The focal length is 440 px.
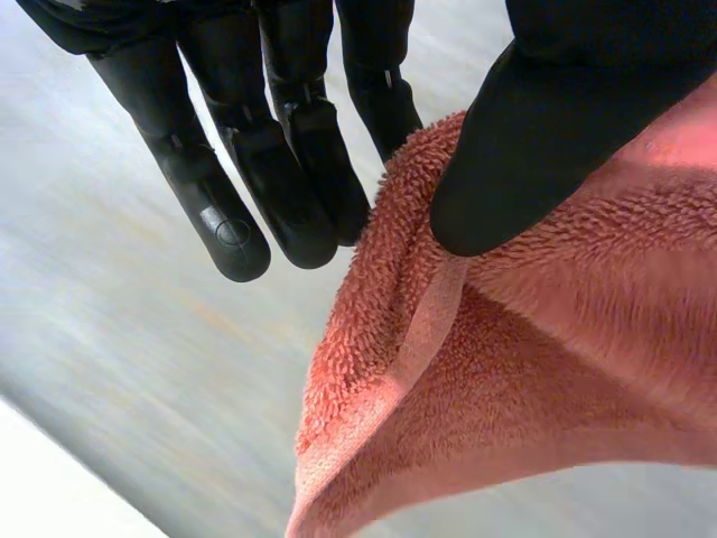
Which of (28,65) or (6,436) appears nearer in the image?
(6,436)

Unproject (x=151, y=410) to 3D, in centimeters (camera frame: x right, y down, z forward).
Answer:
(-24.6, 16.3, 51.7)

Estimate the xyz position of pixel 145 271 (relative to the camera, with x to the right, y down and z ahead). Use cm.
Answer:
(-26.9, -0.1, 55.0)

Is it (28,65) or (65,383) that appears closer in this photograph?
(65,383)

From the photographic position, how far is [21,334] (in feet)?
1.798

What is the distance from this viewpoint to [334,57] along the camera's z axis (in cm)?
59.4

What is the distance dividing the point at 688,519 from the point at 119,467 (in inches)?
24.08

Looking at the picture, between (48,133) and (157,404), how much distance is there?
1.330 feet

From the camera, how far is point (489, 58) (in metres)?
0.565

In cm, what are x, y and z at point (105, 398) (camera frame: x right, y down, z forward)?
(-30.4, 15.1, 52.3)

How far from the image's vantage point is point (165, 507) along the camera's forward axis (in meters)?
0.494

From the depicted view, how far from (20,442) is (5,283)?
20.6cm

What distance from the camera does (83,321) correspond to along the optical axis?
0.545m

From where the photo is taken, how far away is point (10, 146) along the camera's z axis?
604 millimetres

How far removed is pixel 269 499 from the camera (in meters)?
0.487

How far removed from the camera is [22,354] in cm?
54.3

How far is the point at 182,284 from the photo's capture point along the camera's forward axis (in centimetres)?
54.3

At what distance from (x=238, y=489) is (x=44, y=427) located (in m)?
0.247

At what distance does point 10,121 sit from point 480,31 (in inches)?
25.87

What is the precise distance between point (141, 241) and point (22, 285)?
166mm
